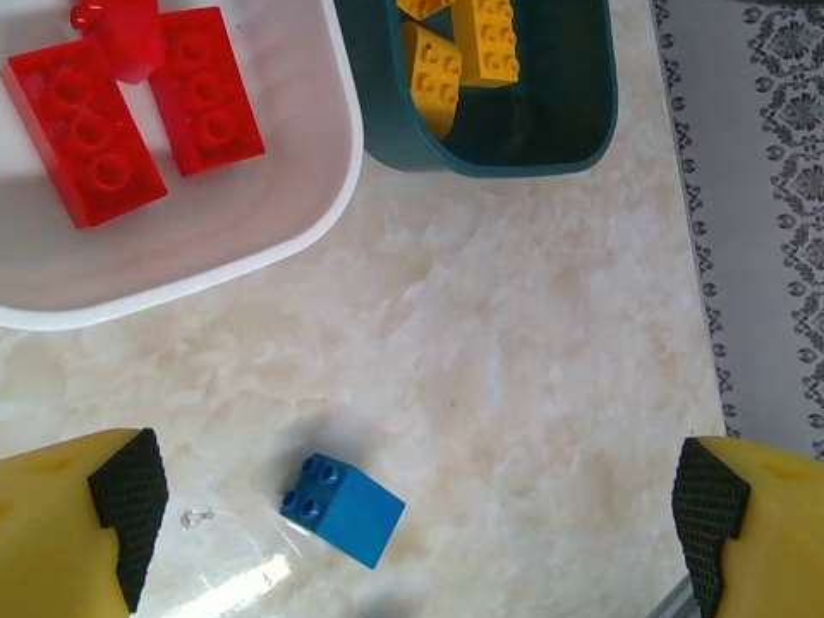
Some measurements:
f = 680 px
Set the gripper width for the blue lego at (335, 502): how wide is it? 3.1 cm
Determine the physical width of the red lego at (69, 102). 3.4 cm
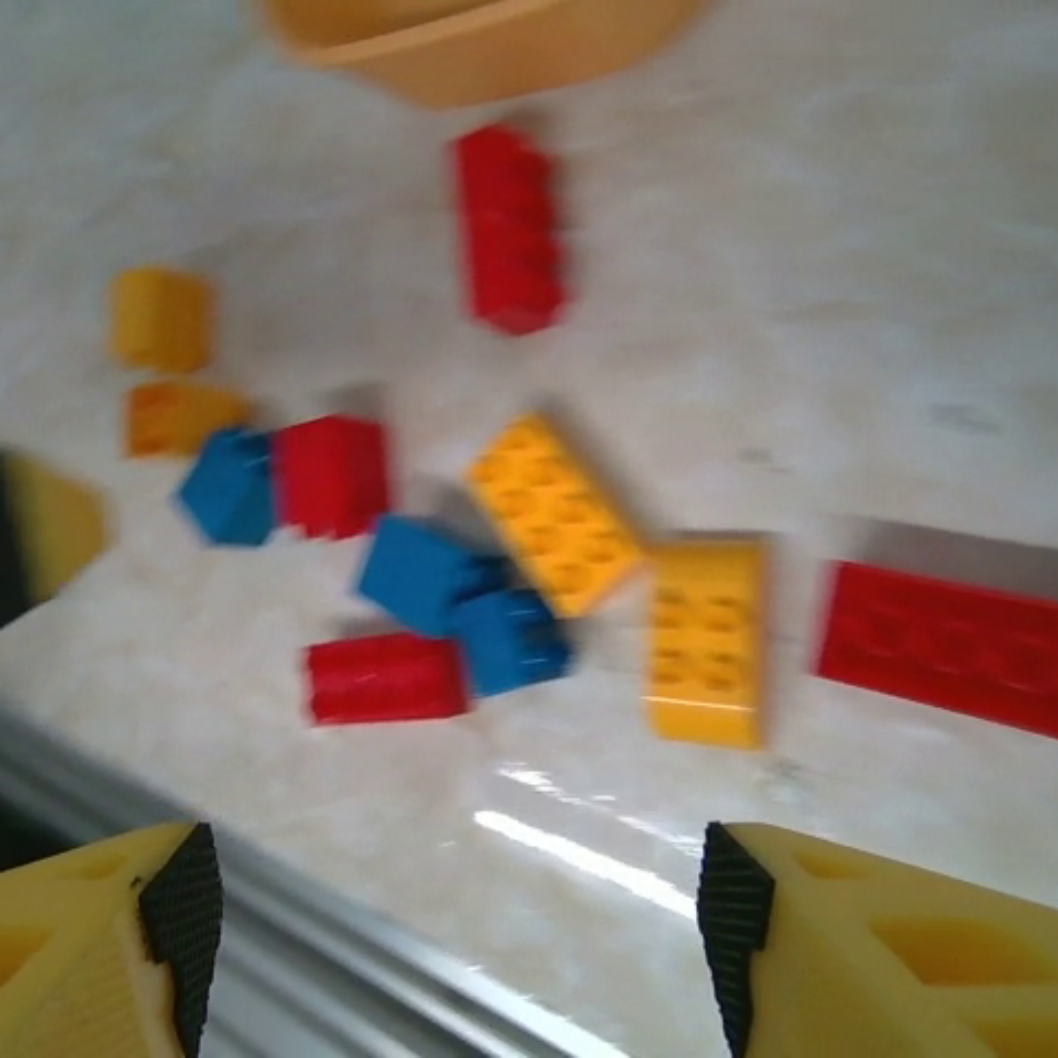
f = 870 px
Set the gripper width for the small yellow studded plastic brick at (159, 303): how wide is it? 4.1 cm
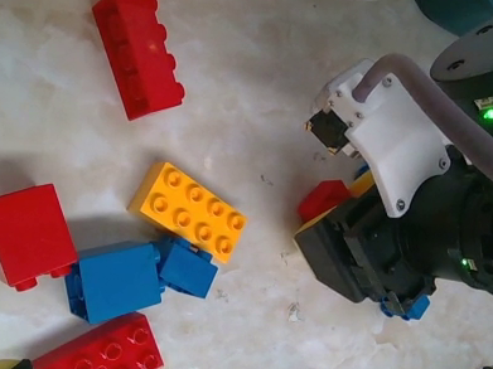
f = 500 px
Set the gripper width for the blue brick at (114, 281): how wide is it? 4.5 cm
